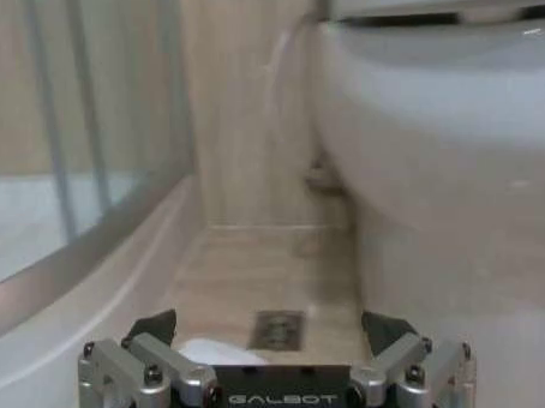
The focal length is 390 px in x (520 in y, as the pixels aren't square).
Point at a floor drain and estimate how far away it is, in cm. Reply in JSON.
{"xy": [279, 329], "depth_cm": 79.7}
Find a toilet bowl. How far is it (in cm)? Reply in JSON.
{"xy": [462, 141], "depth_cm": 33.0}
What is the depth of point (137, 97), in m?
1.089
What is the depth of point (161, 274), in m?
0.904
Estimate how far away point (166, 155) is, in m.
1.105
